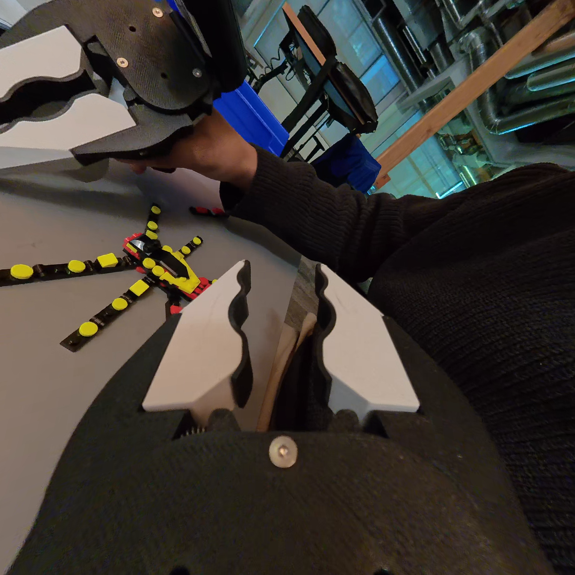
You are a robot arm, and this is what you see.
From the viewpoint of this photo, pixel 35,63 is 5.3 inches away.
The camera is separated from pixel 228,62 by 6.3 inches.
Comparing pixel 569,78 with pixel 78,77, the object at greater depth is pixel 569,78.
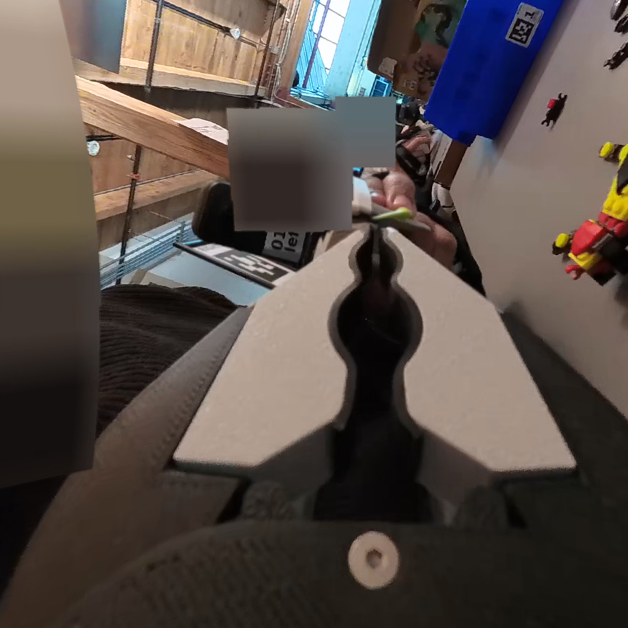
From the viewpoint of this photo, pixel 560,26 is 15.3 inches away.
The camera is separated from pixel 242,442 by 2.9 inches.
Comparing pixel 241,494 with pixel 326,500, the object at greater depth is pixel 326,500.
